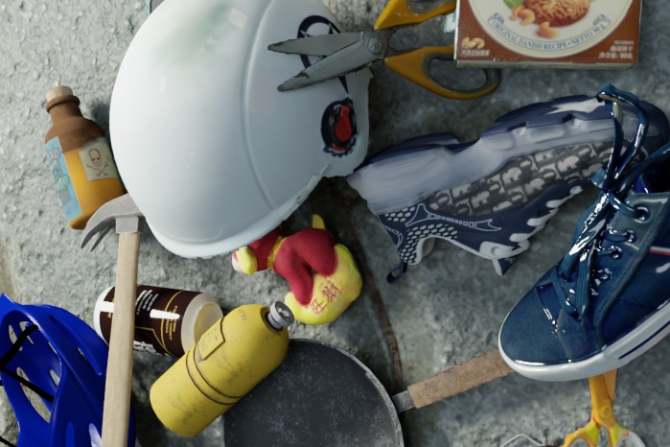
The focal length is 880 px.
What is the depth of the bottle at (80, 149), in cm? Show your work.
Endpoints: (55, 87), (96, 211)
Actual size ≈ 14.5 cm
Size in pixels = √((96 − 55)² + (211 − 87)²) = 131 px
Distance = focal length × actual size ÷ size in pixels = 880 × 14.5 ÷ 131 = 97.4 cm
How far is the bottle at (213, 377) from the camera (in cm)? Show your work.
Endpoints: (159, 420), (288, 308)
Actual size ≈ 16.6 cm
Size in pixels = √((288 − 159)² + (420 − 308)²) = 171 px
Distance = focal length × actual size ÷ size in pixels = 880 × 16.6 ÷ 171 = 85.4 cm
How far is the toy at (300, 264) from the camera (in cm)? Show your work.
Endpoints: (269, 232), (339, 316)
Actual size ≈ 10.6 cm
Size in pixels = √((339 − 269)² + (316 − 232)²) = 109 px
Distance = focal length × actual size ÷ size in pixels = 880 × 10.6 ÷ 109 = 85.6 cm
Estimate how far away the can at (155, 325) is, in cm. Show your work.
Endpoints: (96, 300), (222, 316)
Actual size ≈ 13.5 cm
Size in pixels = √((222 − 96)² + (316 − 300)²) = 127 px
Distance = focal length × actual size ÷ size in pixels = 880 × 13.5 ÷ 127 = 93.5 cm
